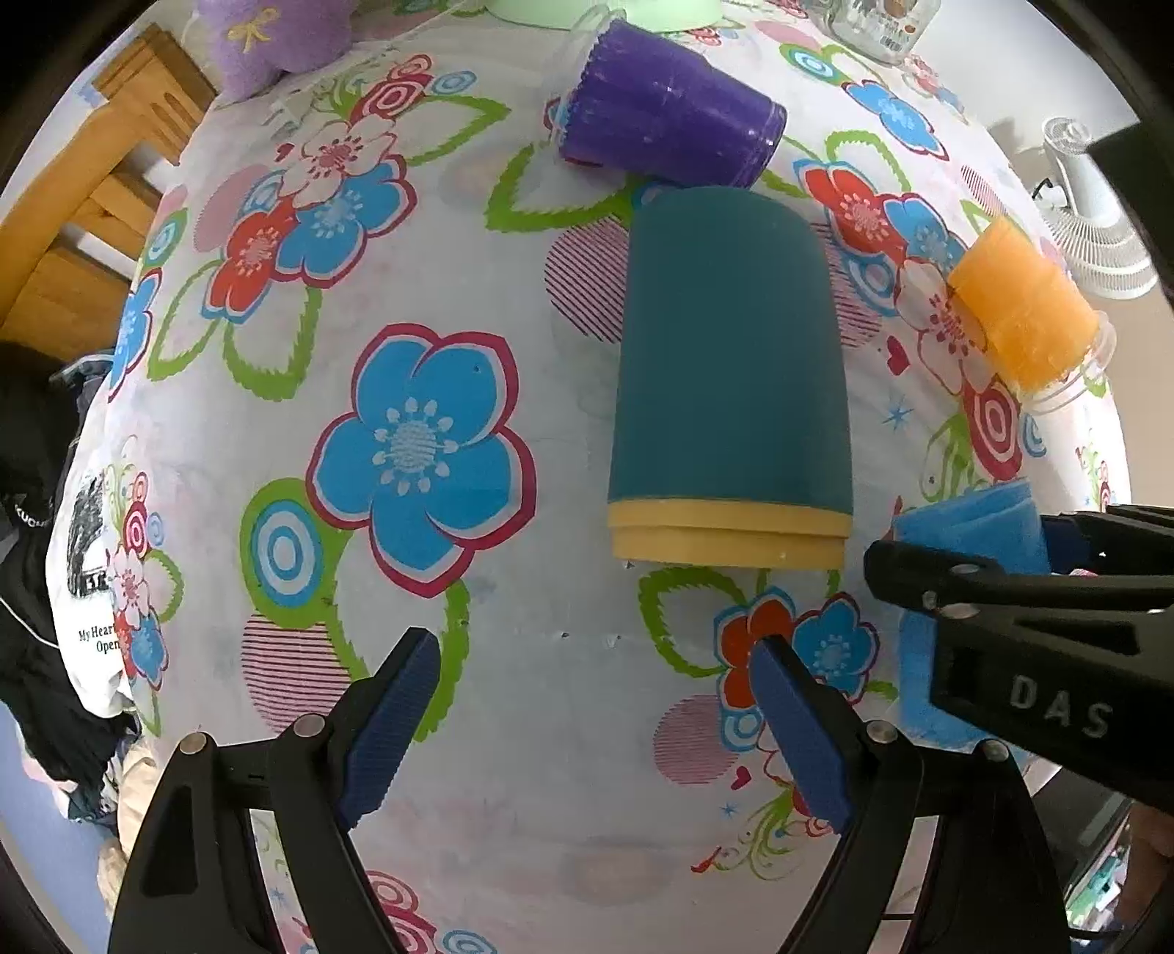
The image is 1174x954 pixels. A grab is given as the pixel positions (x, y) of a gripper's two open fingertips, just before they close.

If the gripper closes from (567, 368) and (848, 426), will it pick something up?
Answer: Yes

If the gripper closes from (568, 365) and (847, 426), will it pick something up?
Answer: Yes

